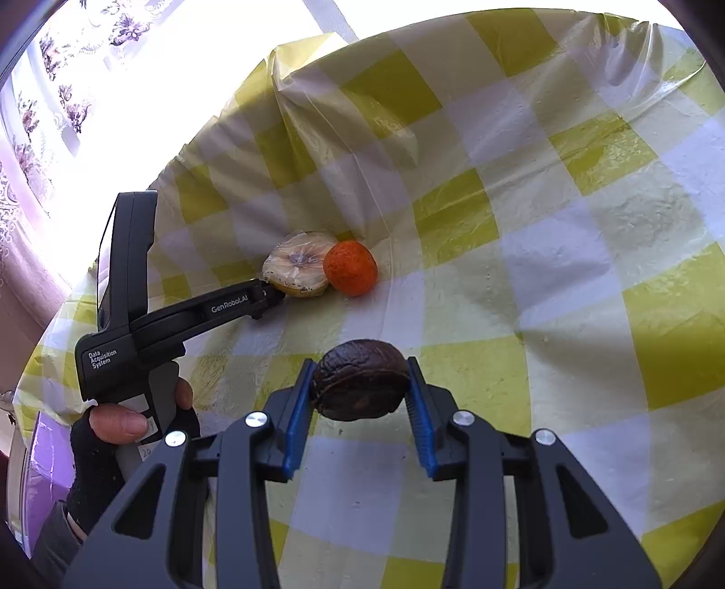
When handing tools across in bottom-to-top image order, which of the small orange fruit seen at (351, 268) or the dark wrinkled fruit seen at (361, 379) passes over first?
Answer: the dark wrinkled fruit
With the gripper at the image centre, which of its sides is less likely to bump the yellow-and-white checked cloth seen at (527, 170), left or right?
Answer: left
